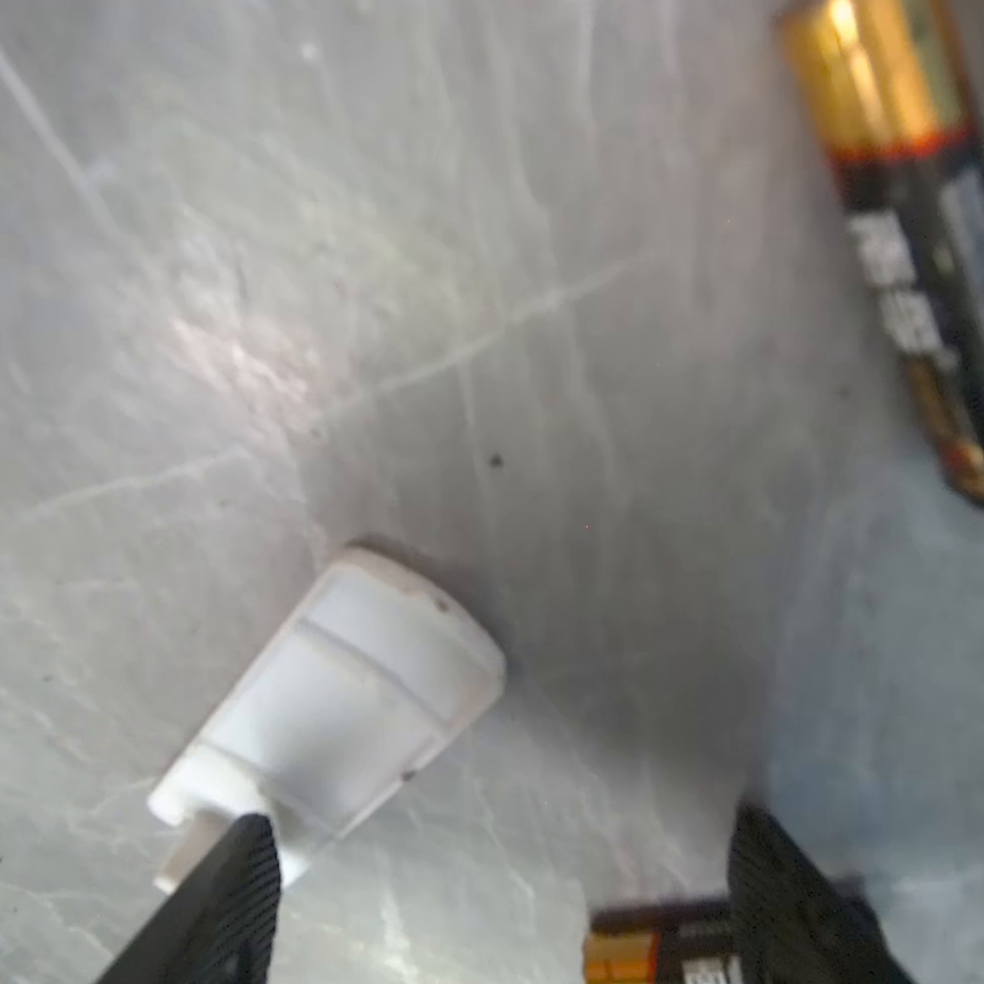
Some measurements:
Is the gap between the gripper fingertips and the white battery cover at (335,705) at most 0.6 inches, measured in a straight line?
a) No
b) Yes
a) No
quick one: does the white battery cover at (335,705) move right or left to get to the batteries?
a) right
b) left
a) right
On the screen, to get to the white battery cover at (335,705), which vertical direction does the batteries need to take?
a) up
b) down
a) up
